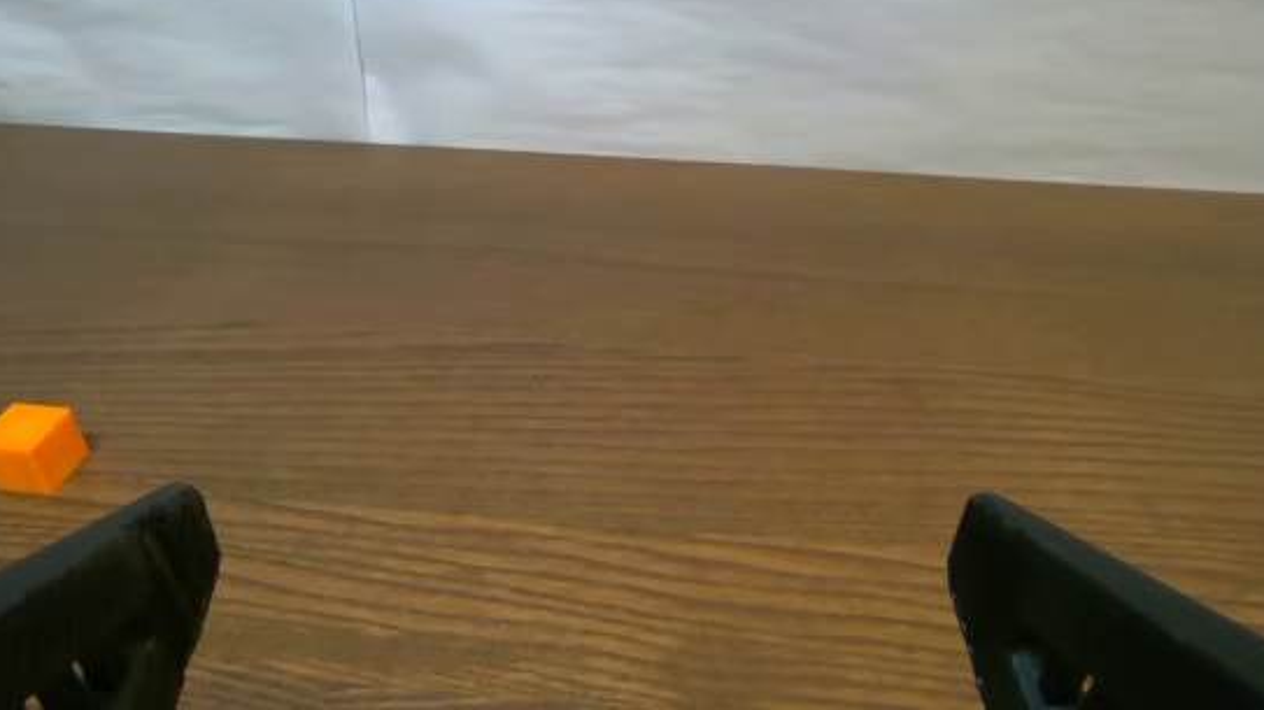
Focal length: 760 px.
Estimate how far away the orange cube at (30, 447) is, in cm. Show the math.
True size ≈ 3.9 cm
Edges: (1, 415), (63, 484)
Apparent size = √((63 − 1)² + (484 − 415)²) = 93 px
Distance from the camera = focal length × true size ÷ apparent size = 760 × 3.9 ÷ 93 = 31.9 cm
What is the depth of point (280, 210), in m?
0.54
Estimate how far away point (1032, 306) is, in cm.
46.4
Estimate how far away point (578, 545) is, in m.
0.30
